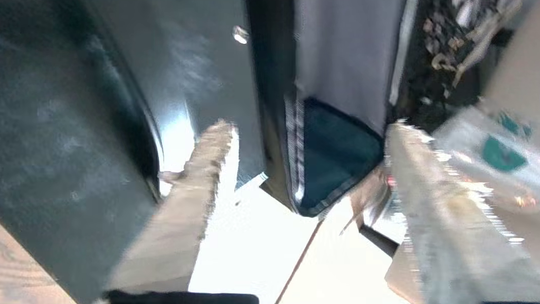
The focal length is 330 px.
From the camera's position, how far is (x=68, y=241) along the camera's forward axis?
0.634ft

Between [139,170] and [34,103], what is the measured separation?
0.068 meters

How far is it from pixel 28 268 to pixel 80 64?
0.890 feet

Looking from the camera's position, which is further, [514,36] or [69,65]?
[514,36]

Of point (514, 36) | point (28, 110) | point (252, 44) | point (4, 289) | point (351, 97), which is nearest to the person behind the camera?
point (28, 110)

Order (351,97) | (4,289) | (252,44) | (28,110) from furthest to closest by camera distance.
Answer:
(351,97), (4,289), (252,44), (28,110)

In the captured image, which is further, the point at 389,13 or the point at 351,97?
the point at 351,97

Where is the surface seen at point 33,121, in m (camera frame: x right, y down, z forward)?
(-0.110, -0.014, 0.159)

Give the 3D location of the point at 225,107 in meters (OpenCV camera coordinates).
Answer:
(-0.031, -0.030, 0.234)

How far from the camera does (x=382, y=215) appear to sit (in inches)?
40.47

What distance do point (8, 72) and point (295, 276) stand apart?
76.9cm

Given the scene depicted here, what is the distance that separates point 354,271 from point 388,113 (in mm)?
784

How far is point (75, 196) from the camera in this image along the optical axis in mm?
187

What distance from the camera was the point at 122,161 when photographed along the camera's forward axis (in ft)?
0.650

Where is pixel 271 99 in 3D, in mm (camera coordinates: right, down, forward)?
(1, -42, 267)

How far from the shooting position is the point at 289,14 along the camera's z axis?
0.734ft

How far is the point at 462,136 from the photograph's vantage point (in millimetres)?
646

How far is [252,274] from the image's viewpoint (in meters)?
0.654

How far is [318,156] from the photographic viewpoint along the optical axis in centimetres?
45.0

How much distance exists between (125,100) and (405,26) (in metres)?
0.290

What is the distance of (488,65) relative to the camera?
86.6 cm

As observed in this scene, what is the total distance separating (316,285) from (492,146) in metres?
0.573

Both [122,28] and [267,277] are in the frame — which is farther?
[267,277]
